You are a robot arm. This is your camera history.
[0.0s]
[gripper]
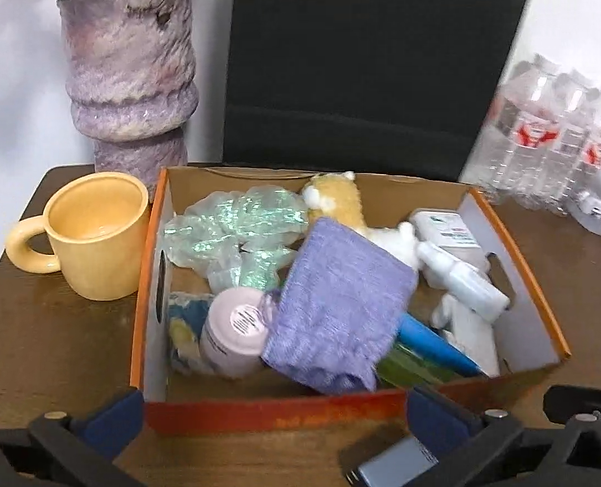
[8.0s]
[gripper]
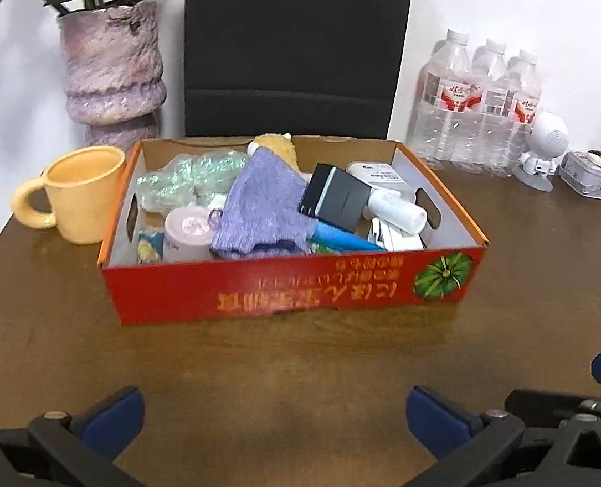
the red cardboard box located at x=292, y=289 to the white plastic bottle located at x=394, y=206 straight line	14.8 centimeters
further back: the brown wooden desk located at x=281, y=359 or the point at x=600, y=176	The point at x=600, y=176
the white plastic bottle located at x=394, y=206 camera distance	40.8 centimeters
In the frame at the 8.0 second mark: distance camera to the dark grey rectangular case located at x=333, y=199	40.0 centimeters
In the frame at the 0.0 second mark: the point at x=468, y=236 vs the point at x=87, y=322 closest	The point at x=87, y=322
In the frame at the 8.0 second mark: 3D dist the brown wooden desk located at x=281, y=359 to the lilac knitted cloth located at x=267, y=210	13.4 centimeters
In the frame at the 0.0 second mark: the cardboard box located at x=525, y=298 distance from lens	33.9 centimeters
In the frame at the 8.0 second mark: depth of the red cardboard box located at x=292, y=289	33.0 centimeters
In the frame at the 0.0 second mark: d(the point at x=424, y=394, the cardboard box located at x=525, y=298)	27.2 centimeters
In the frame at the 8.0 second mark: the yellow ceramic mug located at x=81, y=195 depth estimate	37.4 centimeters
